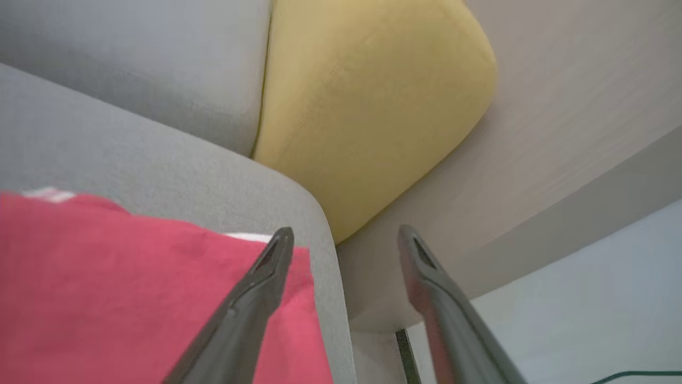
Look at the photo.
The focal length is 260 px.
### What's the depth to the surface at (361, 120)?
41.2 centimetres

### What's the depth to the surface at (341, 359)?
29.1 centimetres

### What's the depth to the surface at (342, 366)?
28.7 centimetres

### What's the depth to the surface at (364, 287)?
62.6 centimetres

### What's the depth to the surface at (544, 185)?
39.2 centimetres

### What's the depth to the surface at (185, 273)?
21.9 centimetres

